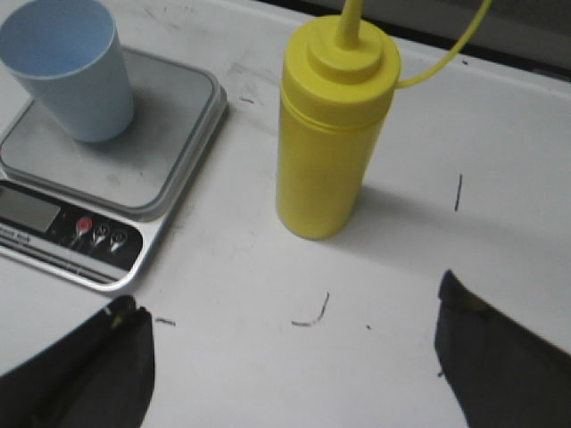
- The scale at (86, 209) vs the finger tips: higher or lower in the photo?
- Higher.
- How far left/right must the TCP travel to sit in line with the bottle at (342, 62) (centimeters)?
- 2.5 cm right.
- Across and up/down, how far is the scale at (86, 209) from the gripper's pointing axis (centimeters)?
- 15.5 cm left, 5.1 cm down.
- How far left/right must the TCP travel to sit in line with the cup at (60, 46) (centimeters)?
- 16.4 cm left.
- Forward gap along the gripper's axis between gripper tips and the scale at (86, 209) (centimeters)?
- 21.5 cm.
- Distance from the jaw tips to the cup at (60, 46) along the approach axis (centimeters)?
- 23.7 cm.
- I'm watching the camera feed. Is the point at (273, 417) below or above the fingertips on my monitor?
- Below.
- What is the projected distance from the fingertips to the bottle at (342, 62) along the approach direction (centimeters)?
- 12.6 cm.
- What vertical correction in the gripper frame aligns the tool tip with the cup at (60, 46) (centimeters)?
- 6.5 cm up.
